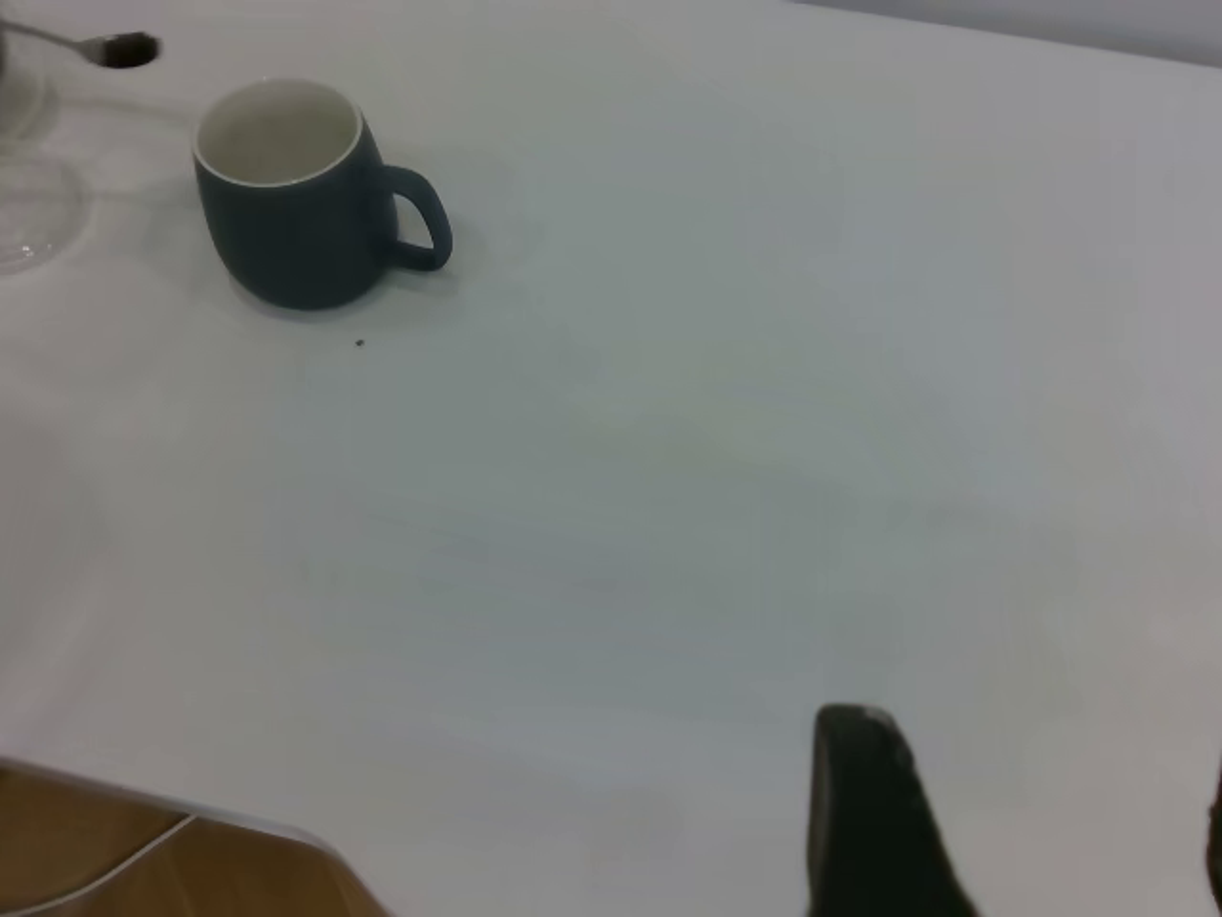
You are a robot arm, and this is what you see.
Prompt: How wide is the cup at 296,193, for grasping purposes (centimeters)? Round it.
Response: 9 cm.

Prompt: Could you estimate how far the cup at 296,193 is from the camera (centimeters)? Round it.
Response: 53 cm.

